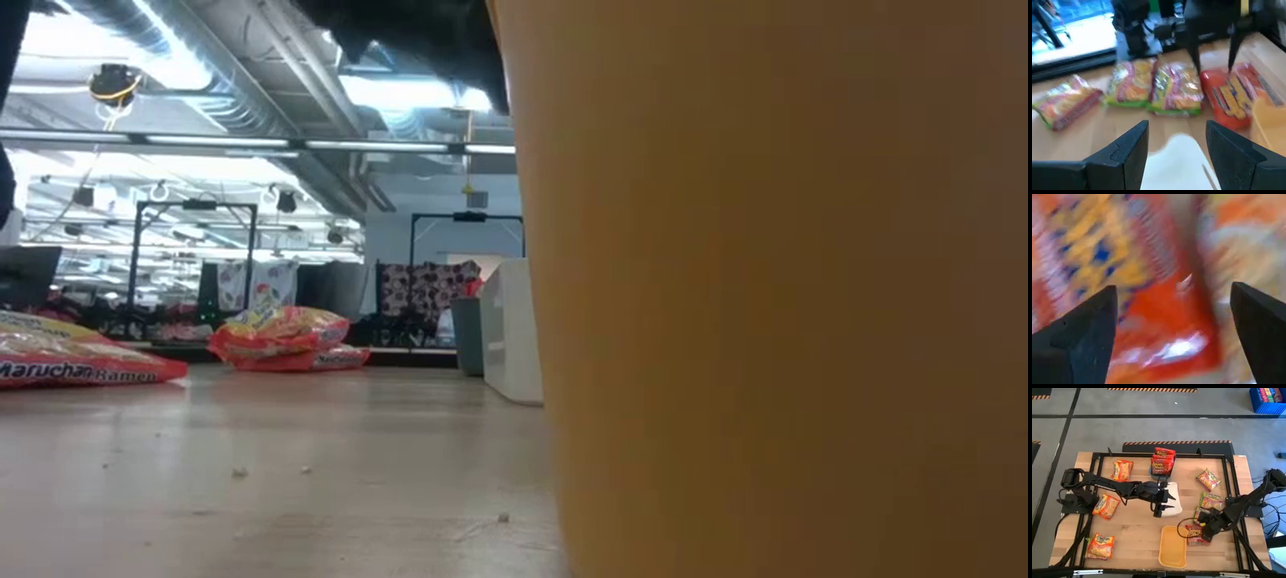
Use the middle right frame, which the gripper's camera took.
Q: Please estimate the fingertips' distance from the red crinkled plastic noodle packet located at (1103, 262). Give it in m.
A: Something like 0.053 meters.
